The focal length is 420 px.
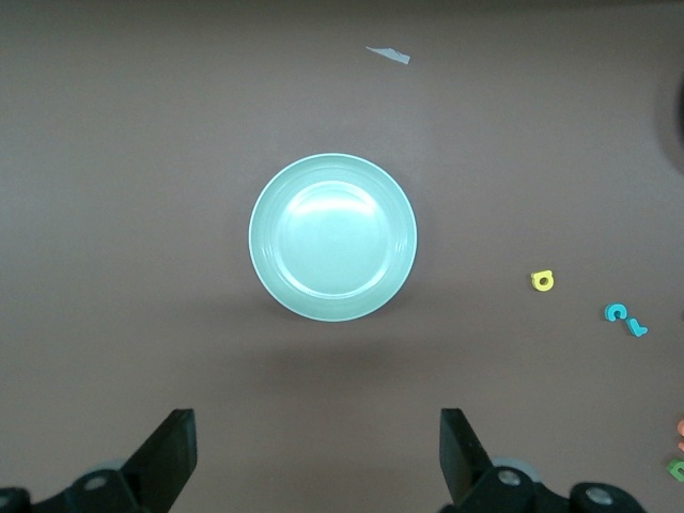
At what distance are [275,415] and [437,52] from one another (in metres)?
0.493

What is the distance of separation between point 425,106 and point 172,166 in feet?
1.038

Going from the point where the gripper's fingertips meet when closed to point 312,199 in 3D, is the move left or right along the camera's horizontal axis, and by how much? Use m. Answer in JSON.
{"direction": "left", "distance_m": 0.029}

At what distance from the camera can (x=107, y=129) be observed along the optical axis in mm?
497

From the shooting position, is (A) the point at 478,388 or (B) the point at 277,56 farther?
(A) the point at 478,388

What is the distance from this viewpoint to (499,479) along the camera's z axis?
0.340ft

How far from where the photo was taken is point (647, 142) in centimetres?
51.1

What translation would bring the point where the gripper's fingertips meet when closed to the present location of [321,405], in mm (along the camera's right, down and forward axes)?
(-21, 122, 364)

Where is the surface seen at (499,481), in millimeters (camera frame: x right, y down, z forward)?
(39, 55, 103)

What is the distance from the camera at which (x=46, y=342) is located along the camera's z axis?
51.5 cm

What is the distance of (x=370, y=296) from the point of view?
19.84 inches

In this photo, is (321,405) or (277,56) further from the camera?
(321,405)

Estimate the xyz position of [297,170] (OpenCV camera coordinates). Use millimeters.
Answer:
(-56, -107, 489)

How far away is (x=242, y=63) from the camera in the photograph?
19.46 inches

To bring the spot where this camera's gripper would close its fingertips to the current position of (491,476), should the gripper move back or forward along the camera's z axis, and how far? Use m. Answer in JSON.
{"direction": "back", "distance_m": 0.057}

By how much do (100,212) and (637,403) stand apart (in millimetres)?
726

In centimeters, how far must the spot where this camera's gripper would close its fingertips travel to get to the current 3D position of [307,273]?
34.9

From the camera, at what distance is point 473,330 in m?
0.525

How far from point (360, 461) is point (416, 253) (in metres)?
0.278

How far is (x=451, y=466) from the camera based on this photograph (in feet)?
0.442

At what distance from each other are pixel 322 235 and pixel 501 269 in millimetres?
229

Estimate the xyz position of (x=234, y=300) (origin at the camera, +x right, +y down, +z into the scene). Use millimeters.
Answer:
(-138, 49, 516)

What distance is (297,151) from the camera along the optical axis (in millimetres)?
503

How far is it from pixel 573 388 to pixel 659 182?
28.3 centimetres
